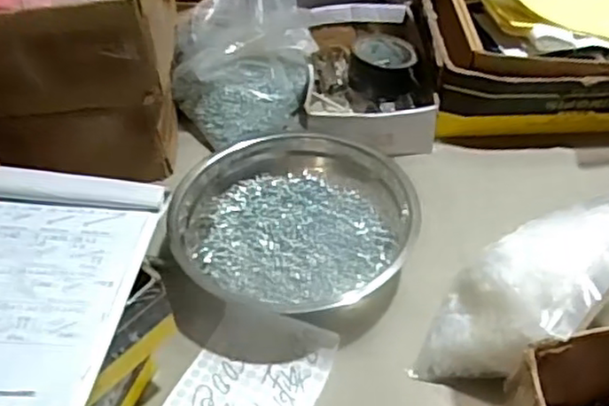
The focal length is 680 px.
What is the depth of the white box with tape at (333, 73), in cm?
89.2
